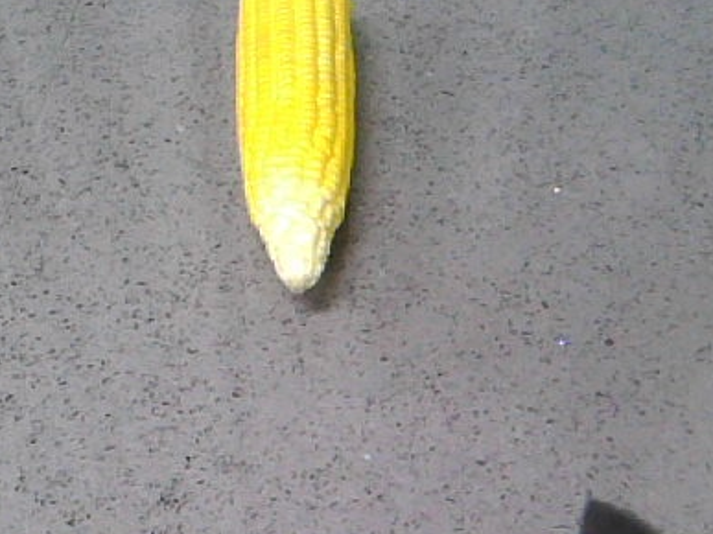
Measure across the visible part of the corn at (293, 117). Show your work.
Real span ≈ 4.6 cm
Edge pixels: (238, 117), (354, 117)
Apparent span = 354 - 238 = 116 px
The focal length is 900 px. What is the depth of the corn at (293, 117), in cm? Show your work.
Distance = focal length · real span / apparent span = 900 · 4.6 / 116 = 35.7 cm
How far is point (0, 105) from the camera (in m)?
0.41
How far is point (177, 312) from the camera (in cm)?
34.2
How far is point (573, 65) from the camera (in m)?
0.43
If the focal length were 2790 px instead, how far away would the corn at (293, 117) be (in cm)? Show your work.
Distance = focal length · real span / apparent span = 2790 · 4.6 / 116 = 110.6 cm
